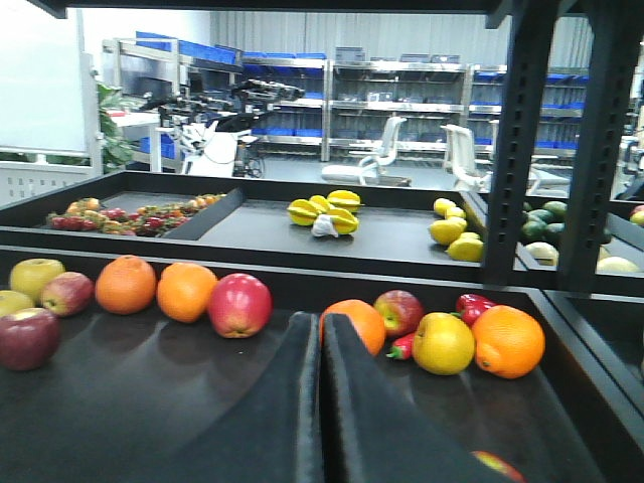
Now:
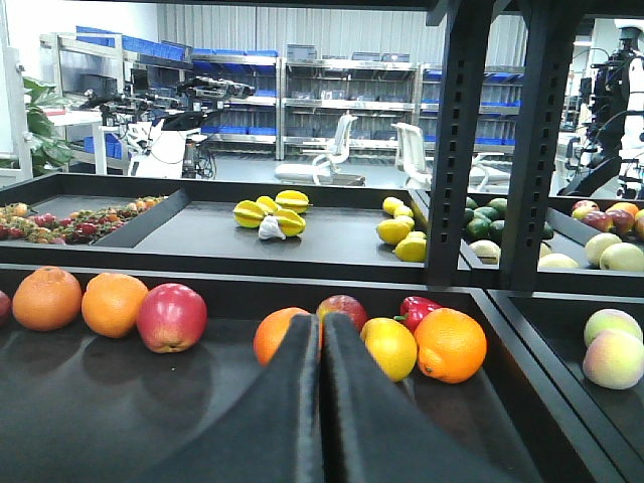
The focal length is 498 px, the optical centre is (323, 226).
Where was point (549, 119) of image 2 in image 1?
[613, 121]
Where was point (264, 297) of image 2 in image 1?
[323, 289]
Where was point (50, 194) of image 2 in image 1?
[117, 190]
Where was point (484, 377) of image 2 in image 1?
[540, 374]
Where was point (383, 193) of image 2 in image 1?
[434, 194]
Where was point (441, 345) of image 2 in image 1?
[499, 341]
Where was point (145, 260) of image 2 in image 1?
[209, 252]
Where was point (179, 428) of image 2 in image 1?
hidden
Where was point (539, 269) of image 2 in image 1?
[597, 271]
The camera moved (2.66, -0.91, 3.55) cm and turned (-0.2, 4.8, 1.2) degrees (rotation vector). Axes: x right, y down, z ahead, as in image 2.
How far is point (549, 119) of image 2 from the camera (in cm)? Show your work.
Same point in image 1: (613, 121)
Lens distortion: small
With the camera's turn undone = (613, 121) rotated by (0.2, -4.8, -1.2) degrees = (558, 118)
Disparity in x = 558 - 549 = 9 px, too small to triangulate
Estimated depth ≈ 75.4 cm
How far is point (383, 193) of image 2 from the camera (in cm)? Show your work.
Same point in image 1: (434, 194)
Lens distortion: small
With the camera's turn undone = (434, 194) rotated by (0.2, -4.8, -1.2) degrees = (390, 191)
Disparity in x = 390 - 383 = 7 px, too small to triangulate
Estimated depth ≈ 158.4 cm
